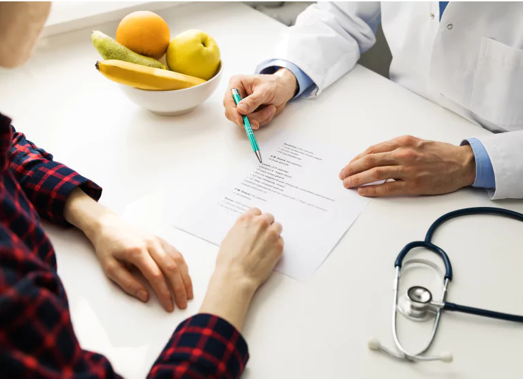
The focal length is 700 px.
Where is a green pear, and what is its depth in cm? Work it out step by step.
Location: (121, 51)
Edge pixels: (91, 38), (166, 69)
Size in the image = sqrt((166 - 91)^2 + (69 - 38)^2) = 81 px
Real size ≈ 12.6 cm
Depth = focal length * real size / size in the image = 700 * 12.6 / 81 = 108.9 cm
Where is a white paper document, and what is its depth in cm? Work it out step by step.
Location: (284, 197)
Edge pixels: (175, 220), (366, 199)
Size in the image = sqrt((366 - 175)^2 + (220 - 199)^2) = 192 px
Real size ≈ 27.6 cm
Depth = focal length * real size / size in the image = 700 * 27.6 / 192 = 100.6 cm
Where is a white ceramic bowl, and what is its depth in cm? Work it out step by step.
Location: (173, 97)
Edge pixels: (131, 100), (215, 88)
Size in the image = sqrt((215 - 131)^2 + (100 - 88)^2) = 85 px
Real size ≈ 13.5 cm
Depth = focal length * real size / size in the image = 700 * 13.5 / 85 = 111.2 cm
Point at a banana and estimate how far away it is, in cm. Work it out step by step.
Location: (145, 76)
Edge pixels: (95, 66), (204, 81)
Size in the image = sqrt((204 - 95)^2 + (81 - 66)^2) = 110 px
Real size ≈ 16.7 cm
Depth = focal length * real size / size in the image = 700 * 16.7 / 110 = 106.3 cm
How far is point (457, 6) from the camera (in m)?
1.117
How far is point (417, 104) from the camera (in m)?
1.198
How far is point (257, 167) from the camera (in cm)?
105.9
